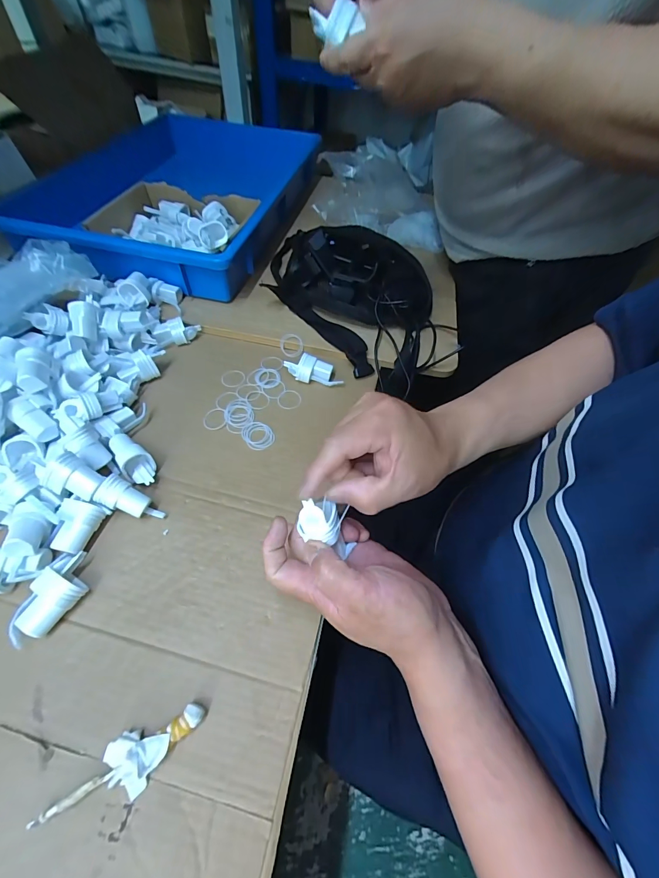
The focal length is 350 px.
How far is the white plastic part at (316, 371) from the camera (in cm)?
46.4
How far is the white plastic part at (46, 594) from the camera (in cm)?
29.2
